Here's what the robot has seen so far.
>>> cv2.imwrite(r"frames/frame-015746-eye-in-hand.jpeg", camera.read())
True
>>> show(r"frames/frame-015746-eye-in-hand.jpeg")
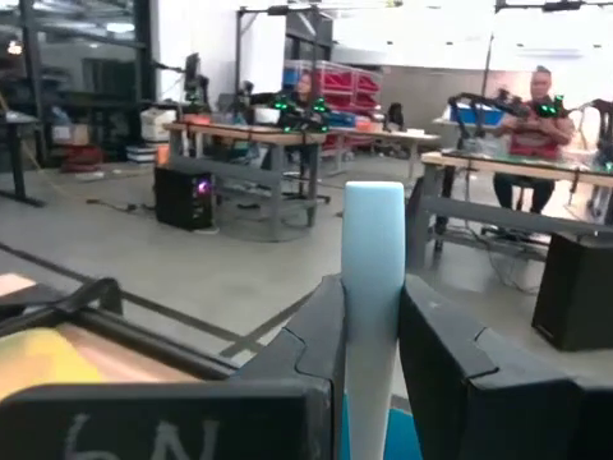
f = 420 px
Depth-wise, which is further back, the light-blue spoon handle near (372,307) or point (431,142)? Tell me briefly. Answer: Point (431,142) is the more distant one.
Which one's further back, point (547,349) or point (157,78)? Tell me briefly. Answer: Point (157,78) is the more distant one.
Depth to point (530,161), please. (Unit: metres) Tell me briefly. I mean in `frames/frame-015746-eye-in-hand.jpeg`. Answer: Estimated at 2.48 m.
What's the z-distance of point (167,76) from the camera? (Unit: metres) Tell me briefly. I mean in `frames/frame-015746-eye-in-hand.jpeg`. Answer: 4.42 m.
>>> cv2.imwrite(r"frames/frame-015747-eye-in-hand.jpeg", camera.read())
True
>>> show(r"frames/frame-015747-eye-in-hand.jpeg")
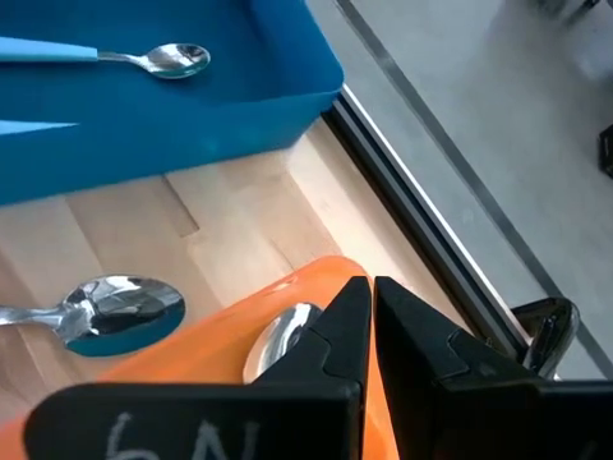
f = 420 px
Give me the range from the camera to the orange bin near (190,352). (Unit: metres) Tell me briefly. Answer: 0.23 m.
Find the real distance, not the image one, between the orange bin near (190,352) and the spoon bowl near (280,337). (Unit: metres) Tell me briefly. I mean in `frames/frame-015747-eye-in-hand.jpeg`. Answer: Roughly 0.05 m in a straight line.
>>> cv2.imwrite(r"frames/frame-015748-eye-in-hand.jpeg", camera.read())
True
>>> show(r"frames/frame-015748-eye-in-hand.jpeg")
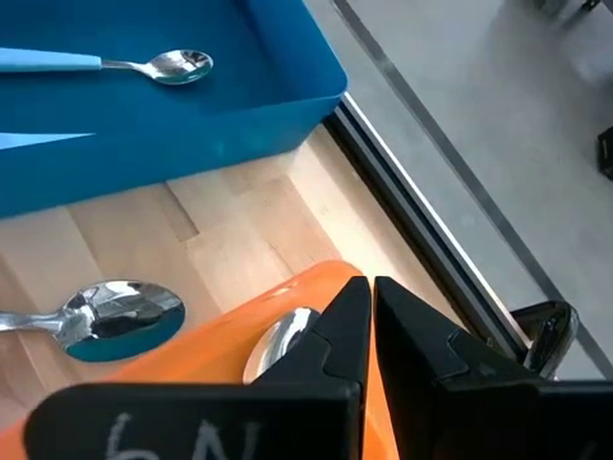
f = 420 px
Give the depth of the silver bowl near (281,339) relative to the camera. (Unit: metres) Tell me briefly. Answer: Its depth is about 0.22 m.
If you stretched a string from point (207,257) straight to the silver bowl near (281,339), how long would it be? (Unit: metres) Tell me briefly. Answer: Around 0.07 m, point to point.
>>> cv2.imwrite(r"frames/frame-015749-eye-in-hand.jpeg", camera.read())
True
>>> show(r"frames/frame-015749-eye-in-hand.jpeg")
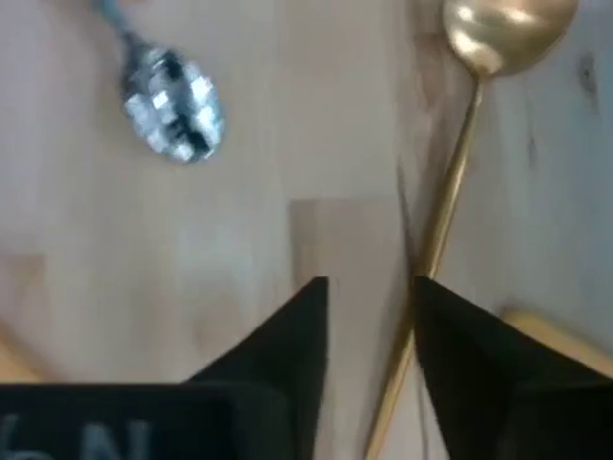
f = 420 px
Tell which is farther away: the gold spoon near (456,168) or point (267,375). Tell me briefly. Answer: I'd go with the gold spoon near (456,168).
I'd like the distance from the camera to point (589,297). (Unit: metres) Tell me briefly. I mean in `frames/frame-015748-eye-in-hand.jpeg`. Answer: It's 1.50 m away.
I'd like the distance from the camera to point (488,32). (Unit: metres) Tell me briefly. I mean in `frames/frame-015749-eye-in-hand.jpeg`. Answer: The depth is 0.15 m.
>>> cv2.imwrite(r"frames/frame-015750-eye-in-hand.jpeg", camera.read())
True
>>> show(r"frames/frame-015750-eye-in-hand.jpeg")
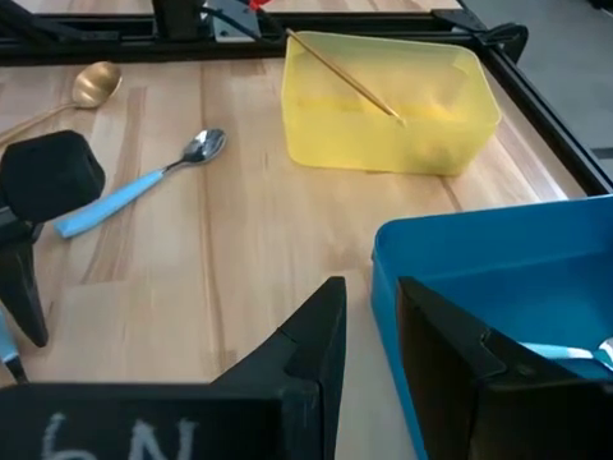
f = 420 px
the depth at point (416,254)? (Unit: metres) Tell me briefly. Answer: It's 0.28 m away.
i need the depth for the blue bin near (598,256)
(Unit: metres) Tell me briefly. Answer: The camera is 0.33 m from the blue bin near (598,256).
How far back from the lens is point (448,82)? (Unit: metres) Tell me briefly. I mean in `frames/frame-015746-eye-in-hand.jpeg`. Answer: About 5.28 m.
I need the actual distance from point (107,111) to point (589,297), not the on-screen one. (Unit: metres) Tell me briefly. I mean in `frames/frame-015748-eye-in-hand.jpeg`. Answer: roughly 1.76 m
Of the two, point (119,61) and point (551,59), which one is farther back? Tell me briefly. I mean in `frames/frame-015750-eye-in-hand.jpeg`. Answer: Point (551,59) is more distant.
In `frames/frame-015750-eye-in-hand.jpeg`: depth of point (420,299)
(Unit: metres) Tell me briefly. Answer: Looks like 0.09 m.
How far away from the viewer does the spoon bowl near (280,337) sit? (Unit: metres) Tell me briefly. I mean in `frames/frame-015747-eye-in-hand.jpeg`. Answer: It's roughly 0.22 m from the lens.
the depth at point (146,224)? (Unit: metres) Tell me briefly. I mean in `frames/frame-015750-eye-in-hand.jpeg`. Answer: The camera is 0.33 m from point (146,224).
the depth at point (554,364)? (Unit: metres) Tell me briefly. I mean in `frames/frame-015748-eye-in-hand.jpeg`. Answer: 0.25 m from the camera.
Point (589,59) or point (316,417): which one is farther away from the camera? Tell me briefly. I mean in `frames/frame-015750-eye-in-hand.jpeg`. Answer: I'd go with point (589,59).
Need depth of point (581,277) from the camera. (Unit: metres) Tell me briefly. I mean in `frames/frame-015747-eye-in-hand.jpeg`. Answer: About 1.53 m from the camera.
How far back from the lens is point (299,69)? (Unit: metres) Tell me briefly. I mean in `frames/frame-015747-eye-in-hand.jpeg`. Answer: Close to 0.29 m.
